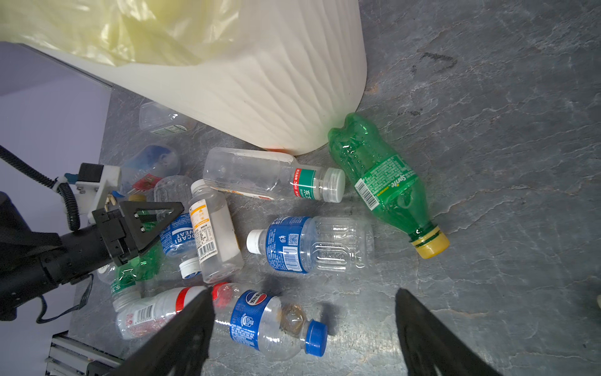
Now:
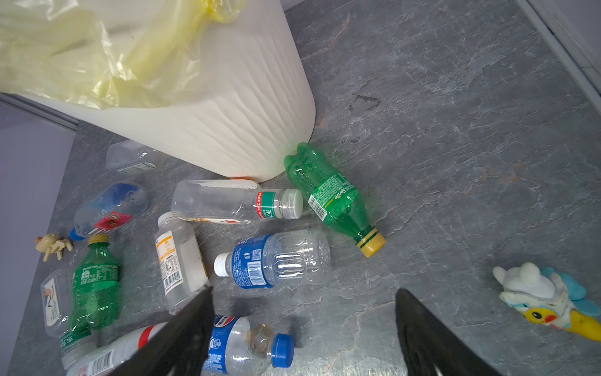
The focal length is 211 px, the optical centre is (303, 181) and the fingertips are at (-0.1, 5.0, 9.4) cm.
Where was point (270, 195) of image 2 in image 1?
[309, 174]
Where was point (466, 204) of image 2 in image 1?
[568, 208]
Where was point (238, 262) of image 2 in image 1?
[273, 245]
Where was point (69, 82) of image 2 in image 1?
[71, 26]
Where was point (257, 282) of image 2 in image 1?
[292, 267]
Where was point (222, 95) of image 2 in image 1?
[266, 50]
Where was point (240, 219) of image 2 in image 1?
[274, 196]
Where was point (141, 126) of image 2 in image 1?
[166, 86]
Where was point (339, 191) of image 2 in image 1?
[398, 178]
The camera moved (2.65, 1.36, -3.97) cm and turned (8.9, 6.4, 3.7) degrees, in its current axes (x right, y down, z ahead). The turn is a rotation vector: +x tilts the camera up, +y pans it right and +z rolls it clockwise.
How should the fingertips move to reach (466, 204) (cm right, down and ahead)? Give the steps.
In image 1: (568, 208)
Lens distortion: small
Without the rotation = (568, 208) rotated by (-8.9, -6.4, -3.7) degrees = (522, 222)
Disparity in x = 522 − 466 = 56 px
Pixels from centre = 522 − 303 = 219 px
Depth = (focal length × move right − pixels from centre × move ahead) ÷ disparity = (211 × 2.65 − 219 × (-3.97)) ÷ 56 = (559.15 − (-869.43)) ÷ 56 = 1428.58 ÷ 56 = 25.5 cm
Right of the camera = (x − centre x) × depth ÷ focal length = (466 − 303) × 25.5 ÷ 211 = 19.7 cm
Down from the camera = (y − centre y) × depth ÷ focal length = (204 − 181) × 25.5 ÷ 211 = 2.8 cm
Offset = (right, down, depth) − fingertips = (19.7, 2.8, 25.5) − (-0.1, 5.0, 9.4) = (19.8, -2.2, 16.1) cm
Between the fingers? no
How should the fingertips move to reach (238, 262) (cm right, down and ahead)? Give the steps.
In image 1: (273, 245)
Lens distortion: small
Without the rotation = (273, 245) rotated by (-8.9, -6.4, -3.7) degrees = (251, 288)
Disparity in y = 288 − 262 = 26 px
Pixels from centre = 288 − 181 = 107 px
Depth = (focal length × move down − pixels from centre × move ahead) ÷ disparity = (211 × 1.36 − 107 × (-3.97)) ÷ 26 = (286.96 − (-424.79)) ÷ 26 = 711.75 ÷ 26 = 27.4 cm
Right of the camera ≈ -8.5 cm
Down from the camera ≈ 10.0 cm
Offset = (right, down, depth) − fingertips = (-8.5, 10.0, 27.4) − (-0.1, 5.0, 9.4) = (-8.4, 5.0, 18.0) cm
Between the fingers? no
